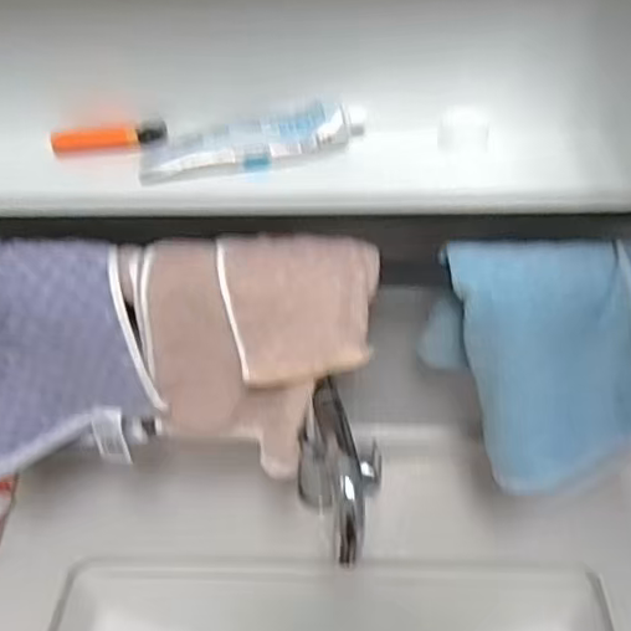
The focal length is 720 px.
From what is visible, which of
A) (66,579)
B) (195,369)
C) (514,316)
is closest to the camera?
(514,316)

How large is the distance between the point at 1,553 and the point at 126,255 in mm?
405

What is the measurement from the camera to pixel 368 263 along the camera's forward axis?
0.52 meters

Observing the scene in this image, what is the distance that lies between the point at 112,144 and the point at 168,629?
0.52 meters

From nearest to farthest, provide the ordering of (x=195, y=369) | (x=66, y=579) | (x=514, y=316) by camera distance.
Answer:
(x=514, y=316)
(x=195, y=369)
(x=66, y=579)

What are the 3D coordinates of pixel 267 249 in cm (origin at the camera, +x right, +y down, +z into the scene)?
(-3.4, -4.8, 51.3)

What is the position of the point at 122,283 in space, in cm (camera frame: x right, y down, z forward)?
(-14.2, -2.3, 52.4)

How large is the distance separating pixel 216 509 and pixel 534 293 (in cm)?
45.5

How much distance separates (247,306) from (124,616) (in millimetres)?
429

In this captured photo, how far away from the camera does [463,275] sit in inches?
20.15

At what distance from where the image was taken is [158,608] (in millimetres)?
764

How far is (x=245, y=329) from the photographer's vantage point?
51.9 cm

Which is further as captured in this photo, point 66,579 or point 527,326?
point 66,579

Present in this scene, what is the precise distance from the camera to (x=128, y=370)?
21.52 inches

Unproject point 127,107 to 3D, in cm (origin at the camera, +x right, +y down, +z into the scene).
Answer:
(-15.9, -17.6, 59.6)

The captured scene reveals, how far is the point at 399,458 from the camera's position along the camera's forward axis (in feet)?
2.59

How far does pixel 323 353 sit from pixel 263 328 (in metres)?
0.05

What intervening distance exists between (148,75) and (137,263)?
0.17 meters

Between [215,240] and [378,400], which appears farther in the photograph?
[378,400]

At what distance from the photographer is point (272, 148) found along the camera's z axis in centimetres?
49.5

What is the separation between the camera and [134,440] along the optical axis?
0.61 metres

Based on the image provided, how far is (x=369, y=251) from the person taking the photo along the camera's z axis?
1.713 feet
